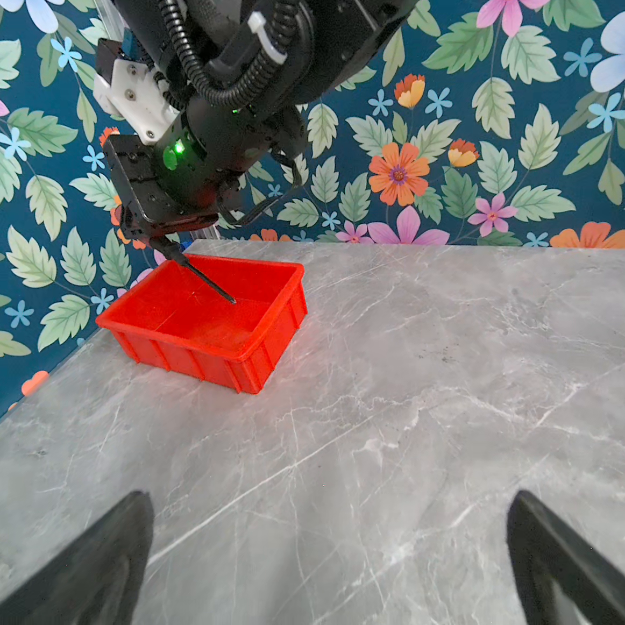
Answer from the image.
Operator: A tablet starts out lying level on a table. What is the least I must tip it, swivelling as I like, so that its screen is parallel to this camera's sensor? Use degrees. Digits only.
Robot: 52
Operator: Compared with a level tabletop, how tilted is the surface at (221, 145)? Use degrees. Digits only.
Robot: 61
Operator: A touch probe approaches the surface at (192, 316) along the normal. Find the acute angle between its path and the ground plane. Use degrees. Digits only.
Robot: 90
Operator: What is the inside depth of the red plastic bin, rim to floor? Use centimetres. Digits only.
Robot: 6.1
